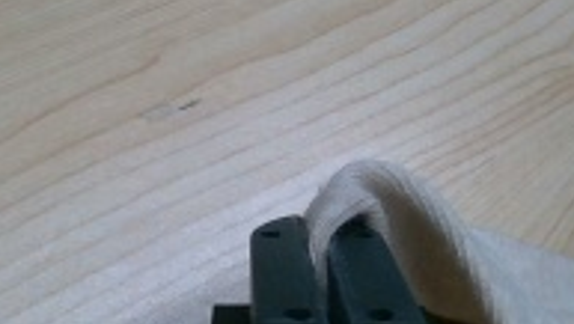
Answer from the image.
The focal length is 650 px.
Point (117, 197) nearer to the lens than point (453, 37)?
A) Yes B) No
A

Point (414, 72) nearer to the lens than point (441, 257)?
A) Yes B) No
B

Point (194, 307) nearer to the lens than point (533, 227)?
A) Yes B) No
A

distance from camera to point (150, 10)?
A) 0.21 m B) 0.11 m C) 0.75 m D) 0.40 m
A

What's the length of the vector from point (453, 37) to point (117, 197)?
A) 0.13 m B) 0.37 m C) 0.26 m D) 0.18 m
A

Estimate, in the real 3D scene, the distance from point (150, 10) to point (441, 257).
A) 0.22 m B) 0.34 m C) 0.14 m
C

Measure how far point (533, 227) and point (194, 307) are from each other.
A) 0.10 m B) 0.25 m C) 0.16 m
A

